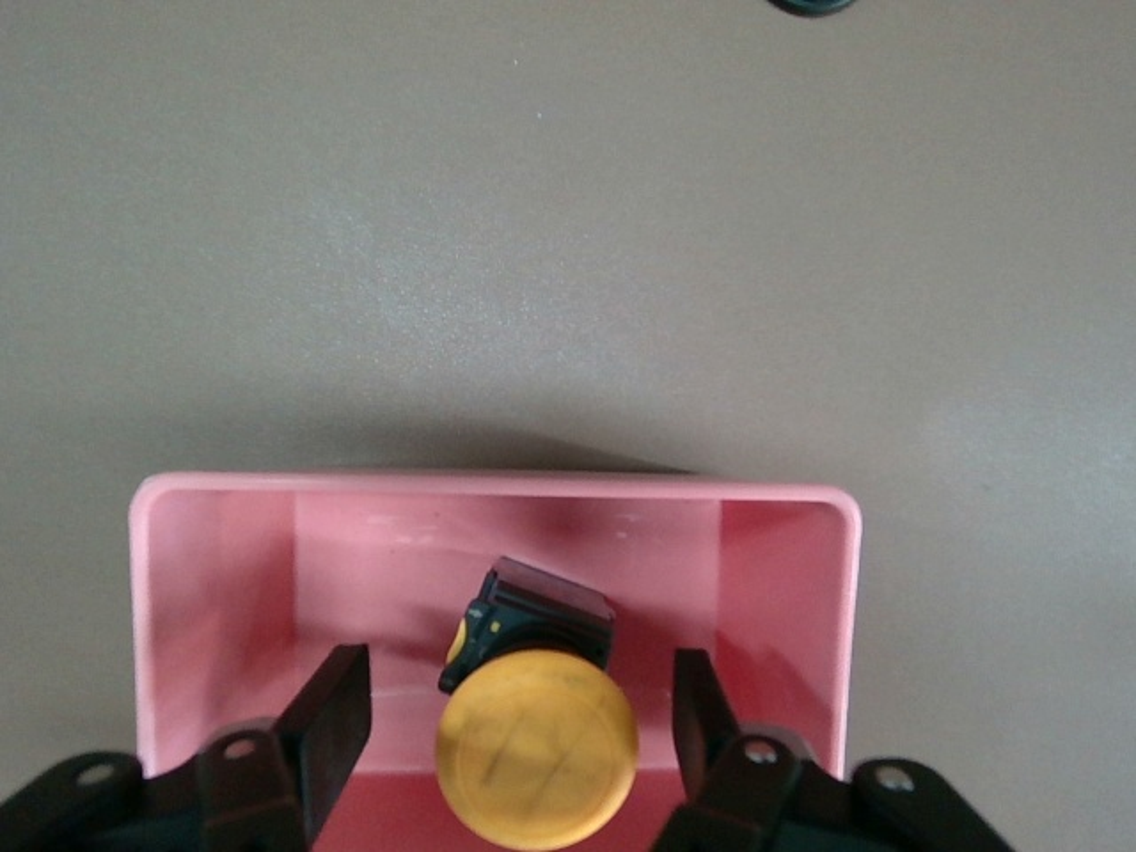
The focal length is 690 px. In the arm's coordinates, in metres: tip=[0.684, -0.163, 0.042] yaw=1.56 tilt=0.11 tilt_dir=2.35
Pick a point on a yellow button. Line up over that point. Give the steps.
Yellow button: at (535, 748)
Where the gripper would land: (527, 678)
Gap right in the image ≈ 0.001 m
Gap up in the image ≈ 0.002 m
Image right, in the arm's axes = (cos(yaw), sin(yaw)) = (cos(1.56), sin(1.56)) = (0.011, 1.000)
Image up, in the arm's axes = (-sin(yaw), cos(yaw)) = (-1.000, 0.011)
Move = gap right × image right + gap up × image up = 0.001 × (0.011, 1.000) + 0.002 × (-1.000, 0.011) = (-0.002, 0.001) m
New position = tip + move = (0.684, -0.163) + (-0.002, 0.001) = (0.682, -0.162) m
Distance to move = √((-0.002)² + 0.001²) = 0.002 m
Already lined up (within 0.02 m)? 0.002 < 0.02, so yes
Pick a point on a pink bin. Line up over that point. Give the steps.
Pink bin: at (497, 487)
Where the gripper would land: (527, 678)
Gap right in the image ≈ -0.006 m
Gap up in the image ≈ 0.049 m
Image right, in the arm's axes = (cos(yaw), sin(yaw)) = (cos(1.56), sin(1.56)) = (0.011, 1.000)
Image up, in the arm's axes = (-sin(yaw), cos(yaw)) = (-1.000, 0.011)
Move = gap right × image right + gap up × image up = -0.006 × (0.011, 1.000) + 0.049 × (-1.000, 0.011) = (-0.049, -0.005) m
New position = tip + move = (0.684, -0.163) + (-0.049, -0.005) = (0.635, -0.168) m
Distance to move = √((-0.049)² + (-0.005)²) = 0.049 m
Already lined up (within 0.02 m)? 0.049 ≥ 0.02, so no
